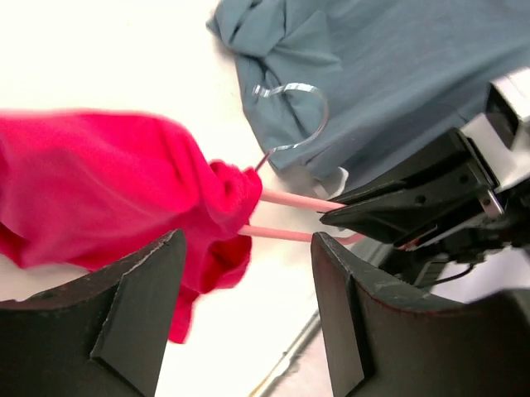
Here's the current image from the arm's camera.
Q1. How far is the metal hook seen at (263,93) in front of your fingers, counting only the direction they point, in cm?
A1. about 38.7 cm

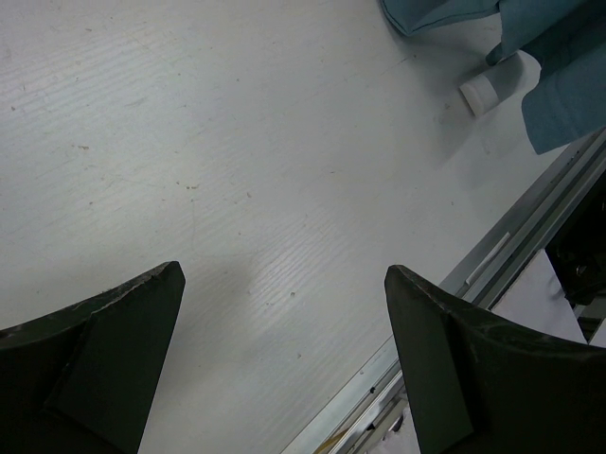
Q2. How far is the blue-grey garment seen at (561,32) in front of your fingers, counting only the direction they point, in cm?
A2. about 20.3 cm

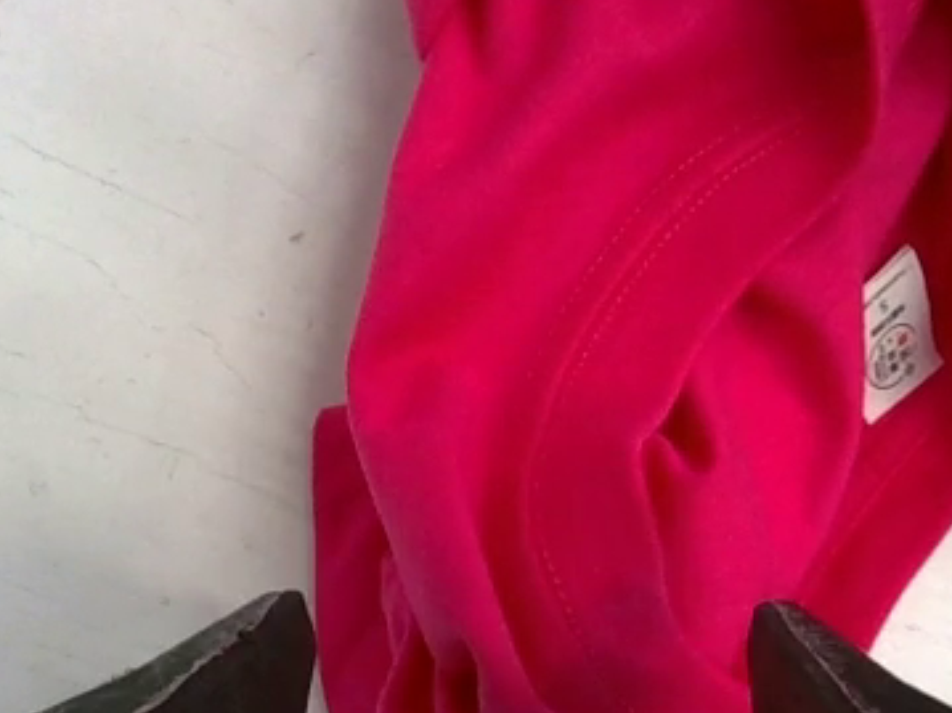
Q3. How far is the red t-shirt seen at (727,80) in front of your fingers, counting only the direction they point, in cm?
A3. about 9.1 cm

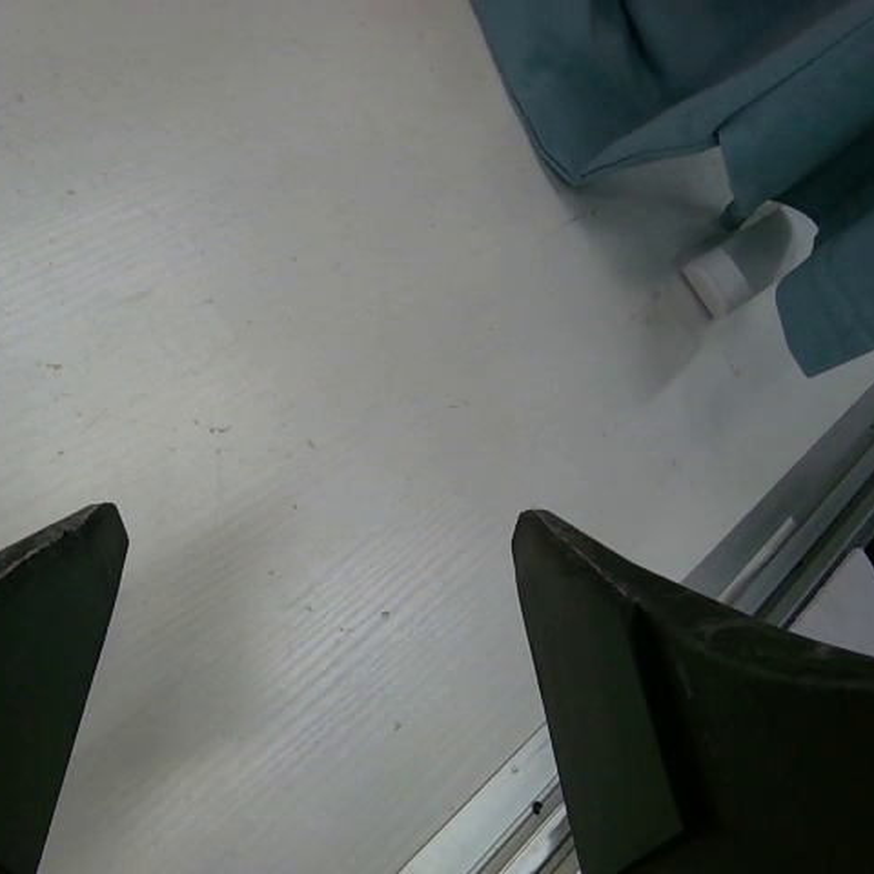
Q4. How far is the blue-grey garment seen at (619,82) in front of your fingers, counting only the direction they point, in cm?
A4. about 27.7 cm

